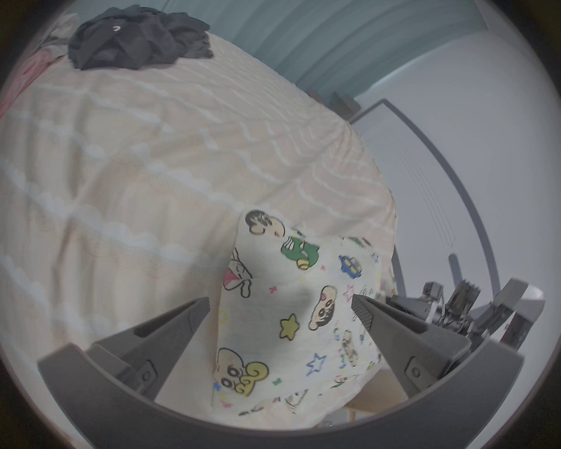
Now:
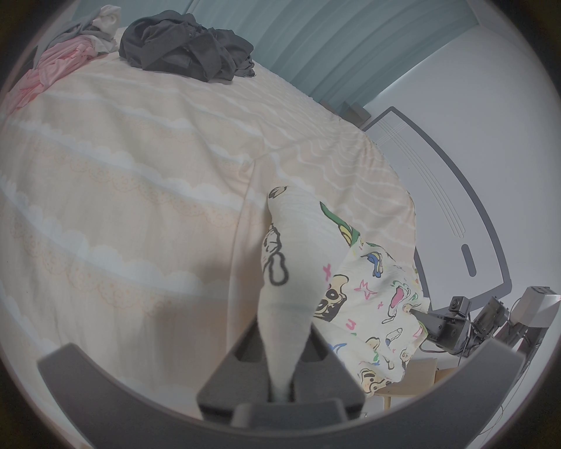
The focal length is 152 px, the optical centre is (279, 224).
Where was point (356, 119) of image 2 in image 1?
[345, 110]
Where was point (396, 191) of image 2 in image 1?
[372, 189]
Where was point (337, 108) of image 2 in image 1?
[326, 97]
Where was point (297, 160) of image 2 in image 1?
[204, 147]
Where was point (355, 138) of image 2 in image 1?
[333, 127]
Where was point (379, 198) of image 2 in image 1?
[349, 196]
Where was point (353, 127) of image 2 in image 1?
[335, 116]
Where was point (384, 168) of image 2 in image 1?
[361, 161]
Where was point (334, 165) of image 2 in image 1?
[281, 152]
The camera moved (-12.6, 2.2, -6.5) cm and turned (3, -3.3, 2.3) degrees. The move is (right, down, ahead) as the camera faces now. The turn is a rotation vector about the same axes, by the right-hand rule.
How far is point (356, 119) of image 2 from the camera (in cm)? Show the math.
In image 1: (345, 110)
Lens distortion: too large to triangulate
Estimated depth ~ 110.3 cm
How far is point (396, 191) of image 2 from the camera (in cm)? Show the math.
In image 1: (372, 189)
Lens distortion: too large to triangulate
Estimated depth ~ 47.6 cm
